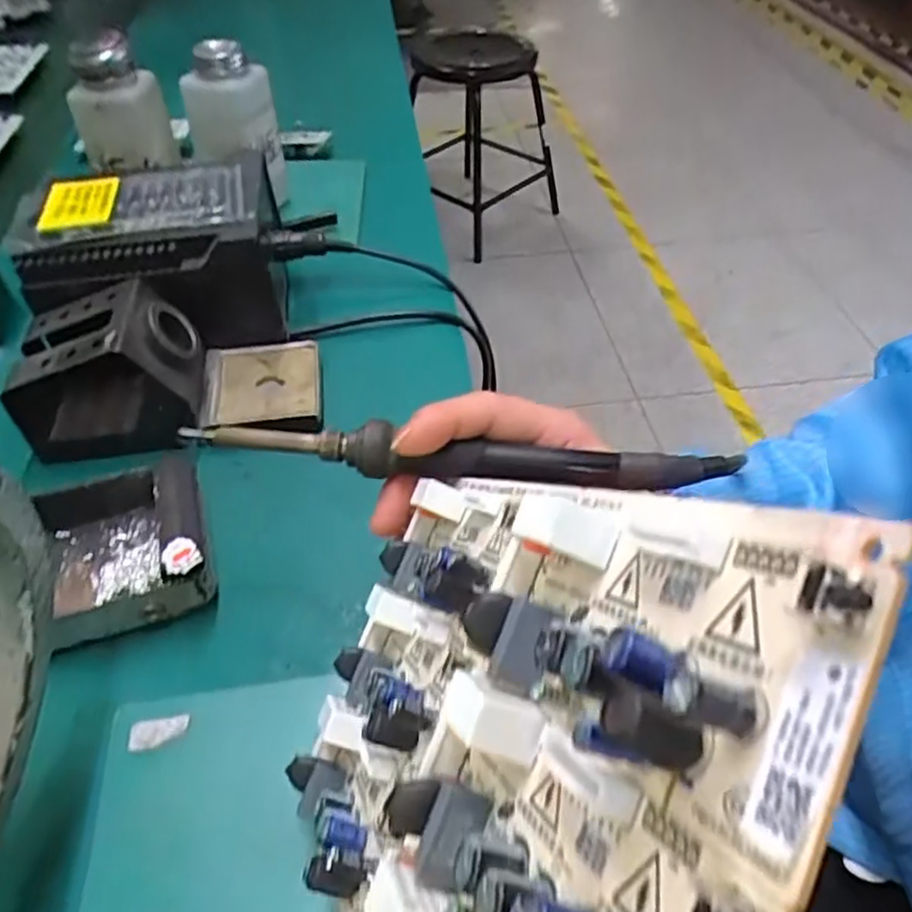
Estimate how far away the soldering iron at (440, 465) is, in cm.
26.8
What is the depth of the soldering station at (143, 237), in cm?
44.0
